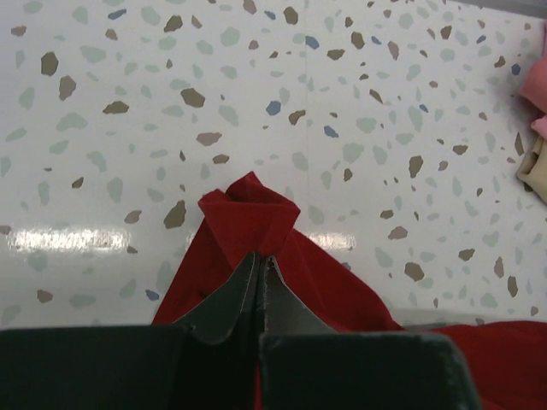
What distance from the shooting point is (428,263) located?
1.027 ft

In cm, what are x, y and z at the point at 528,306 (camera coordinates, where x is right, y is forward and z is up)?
(25.1, 33.1, -9.9)

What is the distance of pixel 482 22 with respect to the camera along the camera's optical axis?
14.90 inches

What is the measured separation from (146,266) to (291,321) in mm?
206

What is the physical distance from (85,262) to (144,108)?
0.428 ft

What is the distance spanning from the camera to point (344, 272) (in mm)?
282

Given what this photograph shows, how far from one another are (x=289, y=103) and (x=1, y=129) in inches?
8.97

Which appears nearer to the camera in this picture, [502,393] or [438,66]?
[502,393]

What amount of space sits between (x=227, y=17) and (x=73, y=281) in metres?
0.259

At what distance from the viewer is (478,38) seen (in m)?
0.373

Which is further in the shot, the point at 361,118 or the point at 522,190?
the point at 522,190

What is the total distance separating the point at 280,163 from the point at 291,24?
0.462 feet

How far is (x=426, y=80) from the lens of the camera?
0.346 m

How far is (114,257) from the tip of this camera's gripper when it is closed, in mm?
156

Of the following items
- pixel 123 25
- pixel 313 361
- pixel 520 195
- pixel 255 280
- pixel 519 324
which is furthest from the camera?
pixel 520 195

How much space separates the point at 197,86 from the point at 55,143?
0.393 ft

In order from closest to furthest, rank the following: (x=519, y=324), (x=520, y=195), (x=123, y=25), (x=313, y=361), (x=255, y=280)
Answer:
1. (x=313, y=361)
2. (x=255, y=280)
3. (x=123, y=25)
4. (x=519, y=324)
5. (x=520, y=195)

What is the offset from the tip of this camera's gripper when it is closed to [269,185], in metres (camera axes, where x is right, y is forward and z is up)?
(0.000, 0.140, 0.043)

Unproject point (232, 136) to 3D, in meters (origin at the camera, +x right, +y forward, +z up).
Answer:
(-0.041, 0.288, 0.062)

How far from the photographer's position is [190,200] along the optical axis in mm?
271

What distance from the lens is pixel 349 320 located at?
0.278 metres

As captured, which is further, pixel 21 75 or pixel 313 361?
pixel 21 75

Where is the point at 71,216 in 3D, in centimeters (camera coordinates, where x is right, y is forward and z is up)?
(-15.6, 24.8, -0.7)

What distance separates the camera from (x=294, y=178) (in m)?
0.295

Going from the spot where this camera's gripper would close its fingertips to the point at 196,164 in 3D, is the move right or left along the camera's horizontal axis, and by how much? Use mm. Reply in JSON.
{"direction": "left", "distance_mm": 61}

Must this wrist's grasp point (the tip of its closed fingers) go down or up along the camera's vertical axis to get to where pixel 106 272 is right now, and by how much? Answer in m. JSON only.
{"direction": "down", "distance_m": 0.024}

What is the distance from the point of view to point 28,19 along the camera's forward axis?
26.3cm
